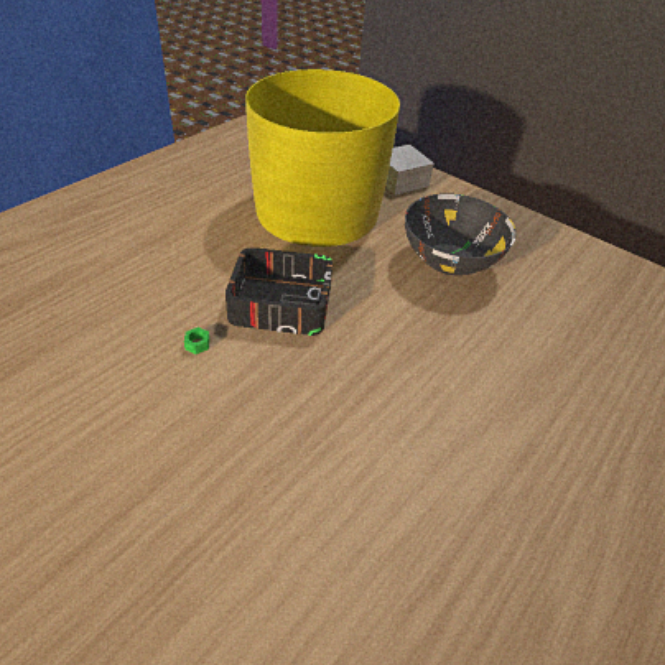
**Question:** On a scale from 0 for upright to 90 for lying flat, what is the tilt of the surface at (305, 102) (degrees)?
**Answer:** 1

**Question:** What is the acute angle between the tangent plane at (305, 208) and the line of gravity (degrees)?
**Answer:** 3

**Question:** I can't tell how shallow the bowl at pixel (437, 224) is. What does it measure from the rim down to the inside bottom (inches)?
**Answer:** 1.4

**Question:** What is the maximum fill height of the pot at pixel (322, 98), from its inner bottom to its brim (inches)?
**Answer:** 4.1

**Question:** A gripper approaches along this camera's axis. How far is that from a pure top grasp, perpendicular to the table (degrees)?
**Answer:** 43

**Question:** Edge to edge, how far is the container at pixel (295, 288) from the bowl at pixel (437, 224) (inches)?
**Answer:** 2.5

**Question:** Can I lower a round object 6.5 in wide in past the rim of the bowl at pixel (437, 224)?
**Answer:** no

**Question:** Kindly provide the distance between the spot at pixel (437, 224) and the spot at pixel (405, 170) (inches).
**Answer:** 3.1

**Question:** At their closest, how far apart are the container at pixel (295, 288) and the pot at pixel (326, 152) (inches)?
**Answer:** 1.6

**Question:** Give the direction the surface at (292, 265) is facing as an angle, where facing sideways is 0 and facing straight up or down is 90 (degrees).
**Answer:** 0

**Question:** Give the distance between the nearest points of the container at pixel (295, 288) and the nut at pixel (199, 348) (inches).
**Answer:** 0.8

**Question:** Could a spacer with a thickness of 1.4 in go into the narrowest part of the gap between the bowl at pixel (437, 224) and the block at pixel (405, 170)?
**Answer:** yes

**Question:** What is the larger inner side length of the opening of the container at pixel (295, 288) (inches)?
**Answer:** 2.5

